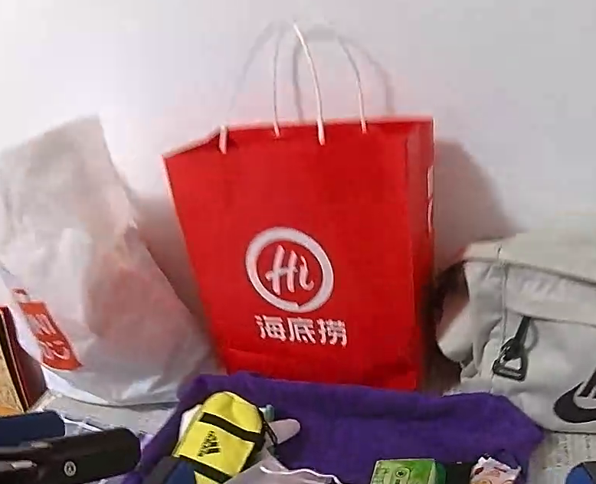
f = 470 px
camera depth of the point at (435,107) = 453 millimeters
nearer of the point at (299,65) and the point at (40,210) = the point at (40,210)
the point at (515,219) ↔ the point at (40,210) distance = 482 millimeters
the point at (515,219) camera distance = 469 millimeters
